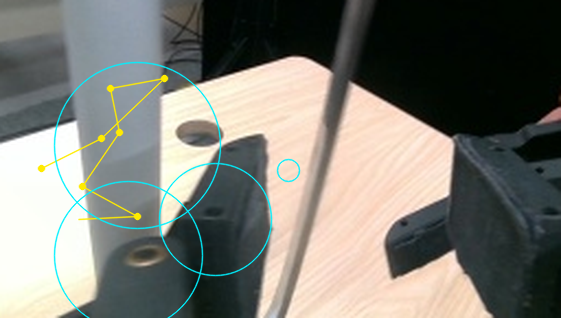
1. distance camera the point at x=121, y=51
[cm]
10.7
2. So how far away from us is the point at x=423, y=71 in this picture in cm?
119.7
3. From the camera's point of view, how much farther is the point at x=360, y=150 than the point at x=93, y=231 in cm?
39.6
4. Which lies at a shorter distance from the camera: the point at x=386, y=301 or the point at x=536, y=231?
point at x=536, y=231
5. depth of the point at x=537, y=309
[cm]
7.3
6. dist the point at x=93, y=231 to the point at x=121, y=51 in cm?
5.7
